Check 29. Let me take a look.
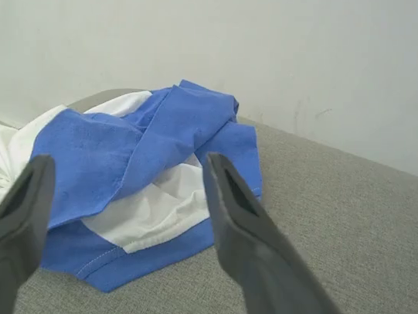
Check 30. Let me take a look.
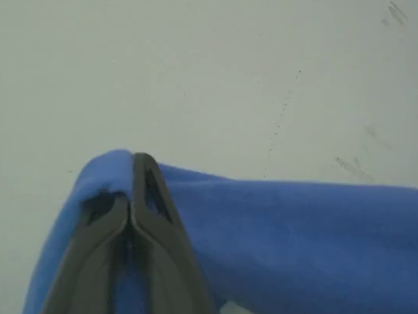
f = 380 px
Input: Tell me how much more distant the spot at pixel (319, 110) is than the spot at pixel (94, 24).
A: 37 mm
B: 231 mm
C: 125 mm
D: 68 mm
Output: A
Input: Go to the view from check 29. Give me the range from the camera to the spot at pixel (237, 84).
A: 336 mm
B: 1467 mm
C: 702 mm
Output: C
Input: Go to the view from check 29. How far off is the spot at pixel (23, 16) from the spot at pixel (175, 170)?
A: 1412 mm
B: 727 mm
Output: B
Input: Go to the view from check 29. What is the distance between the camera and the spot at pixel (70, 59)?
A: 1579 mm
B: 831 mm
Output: B
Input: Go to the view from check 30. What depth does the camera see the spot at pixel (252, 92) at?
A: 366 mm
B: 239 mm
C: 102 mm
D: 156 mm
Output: B
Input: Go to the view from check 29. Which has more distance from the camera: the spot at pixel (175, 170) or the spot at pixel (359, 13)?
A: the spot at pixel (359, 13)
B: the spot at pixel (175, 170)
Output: A
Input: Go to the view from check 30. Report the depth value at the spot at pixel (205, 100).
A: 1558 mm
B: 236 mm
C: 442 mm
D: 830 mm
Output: B
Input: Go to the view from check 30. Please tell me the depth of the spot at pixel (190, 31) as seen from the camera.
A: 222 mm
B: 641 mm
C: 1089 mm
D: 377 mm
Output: A
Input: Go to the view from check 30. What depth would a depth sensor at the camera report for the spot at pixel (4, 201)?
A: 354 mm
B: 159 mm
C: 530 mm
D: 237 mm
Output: D
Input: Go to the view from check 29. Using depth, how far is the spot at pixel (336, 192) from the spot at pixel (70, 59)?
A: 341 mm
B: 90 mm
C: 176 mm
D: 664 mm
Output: D
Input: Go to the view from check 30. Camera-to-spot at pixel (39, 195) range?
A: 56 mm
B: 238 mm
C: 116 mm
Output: B
